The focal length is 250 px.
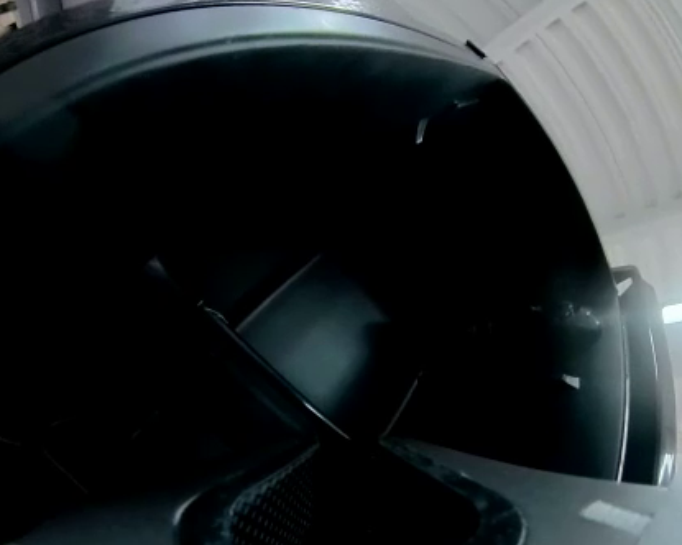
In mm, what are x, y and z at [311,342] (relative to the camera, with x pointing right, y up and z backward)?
(-43, -101, -348)

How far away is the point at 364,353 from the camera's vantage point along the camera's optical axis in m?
0.380

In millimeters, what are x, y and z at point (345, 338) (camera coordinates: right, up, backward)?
(8, -104, -376)

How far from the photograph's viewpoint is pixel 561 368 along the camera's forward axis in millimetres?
216

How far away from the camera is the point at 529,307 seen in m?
0.283

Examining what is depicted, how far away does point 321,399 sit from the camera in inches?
12.68

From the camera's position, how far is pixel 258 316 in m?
0.320

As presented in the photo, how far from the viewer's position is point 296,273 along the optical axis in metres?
0.362

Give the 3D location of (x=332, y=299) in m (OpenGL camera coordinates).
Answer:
(-0.013, -0.042, -0.387)

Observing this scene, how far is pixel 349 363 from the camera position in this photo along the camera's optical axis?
36.2cm

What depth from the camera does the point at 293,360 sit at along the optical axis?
326mm

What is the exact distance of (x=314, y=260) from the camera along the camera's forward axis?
1.261 ft
